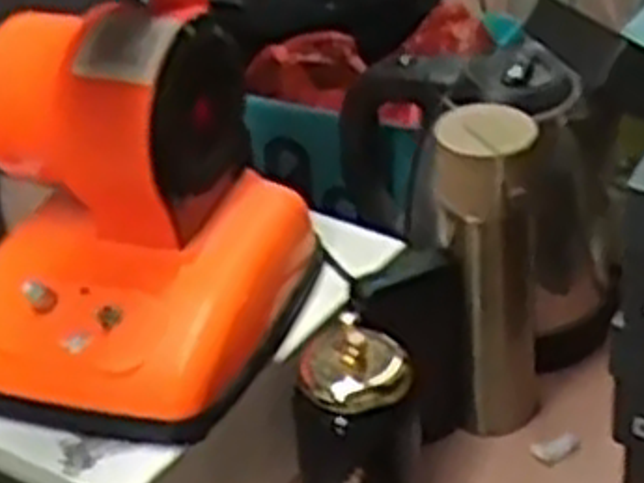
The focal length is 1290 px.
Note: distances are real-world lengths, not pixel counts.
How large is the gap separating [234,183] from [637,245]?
0.997ft

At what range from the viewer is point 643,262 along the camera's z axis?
2.190ft

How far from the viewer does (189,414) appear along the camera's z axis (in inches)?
29.90

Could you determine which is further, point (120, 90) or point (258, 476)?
point (258, 476)

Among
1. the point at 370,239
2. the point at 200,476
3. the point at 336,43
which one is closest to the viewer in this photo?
the point at 200,476

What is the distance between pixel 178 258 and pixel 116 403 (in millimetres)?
95

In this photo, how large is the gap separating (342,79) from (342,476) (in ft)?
1.166

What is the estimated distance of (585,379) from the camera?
2.999 ft

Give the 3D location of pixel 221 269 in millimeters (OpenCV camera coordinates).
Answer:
(-61, 17, 810)

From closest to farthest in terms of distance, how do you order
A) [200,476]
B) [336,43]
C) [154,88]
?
[154,88] → [200,476] → [336,43]

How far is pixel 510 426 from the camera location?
923 millimetres

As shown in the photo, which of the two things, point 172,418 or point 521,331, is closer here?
point 172,418

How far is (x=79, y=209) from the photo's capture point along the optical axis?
82.6 centimetres

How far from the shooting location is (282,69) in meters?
1.046

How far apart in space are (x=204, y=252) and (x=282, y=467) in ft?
0.498

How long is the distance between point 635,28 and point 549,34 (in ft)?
0.288

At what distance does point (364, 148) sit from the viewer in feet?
3.205

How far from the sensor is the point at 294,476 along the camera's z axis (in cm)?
84.4

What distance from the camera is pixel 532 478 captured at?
878mm

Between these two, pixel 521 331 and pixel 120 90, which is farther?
pixel 521 331

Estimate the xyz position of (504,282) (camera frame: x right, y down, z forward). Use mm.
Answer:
(122, 27, 859)

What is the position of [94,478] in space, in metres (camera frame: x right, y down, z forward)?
(-0.129, 0.136, 0.762)

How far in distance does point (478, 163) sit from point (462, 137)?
23 millimetres
